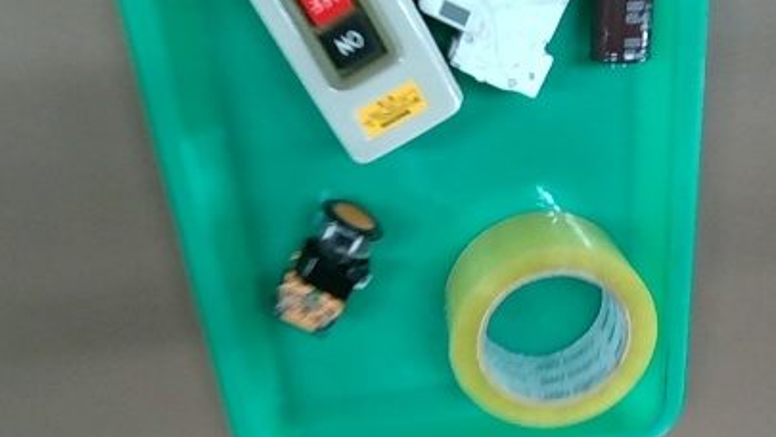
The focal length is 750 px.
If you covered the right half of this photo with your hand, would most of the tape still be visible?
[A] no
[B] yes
A
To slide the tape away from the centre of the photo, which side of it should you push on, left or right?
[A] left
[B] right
A
